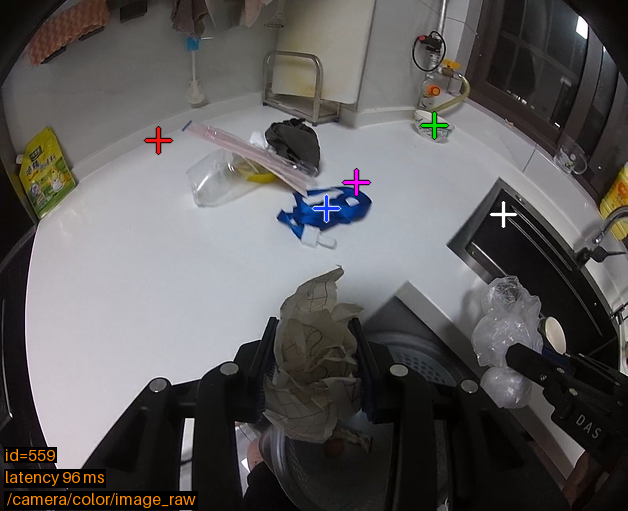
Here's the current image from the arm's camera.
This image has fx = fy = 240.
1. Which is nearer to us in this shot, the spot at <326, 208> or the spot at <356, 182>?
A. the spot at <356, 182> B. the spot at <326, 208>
B
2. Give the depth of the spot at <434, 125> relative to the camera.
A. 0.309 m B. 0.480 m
B
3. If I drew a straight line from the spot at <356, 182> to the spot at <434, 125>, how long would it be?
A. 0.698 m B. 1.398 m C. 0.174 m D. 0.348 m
D
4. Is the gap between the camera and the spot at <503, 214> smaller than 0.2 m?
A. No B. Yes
A
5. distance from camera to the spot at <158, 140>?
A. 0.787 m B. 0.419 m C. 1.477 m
B
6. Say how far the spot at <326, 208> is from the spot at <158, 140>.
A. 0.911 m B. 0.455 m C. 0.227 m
B
